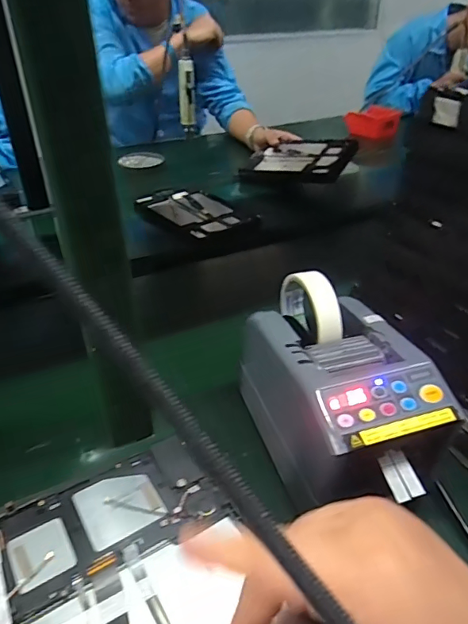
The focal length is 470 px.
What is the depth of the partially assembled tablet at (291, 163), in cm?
108.0
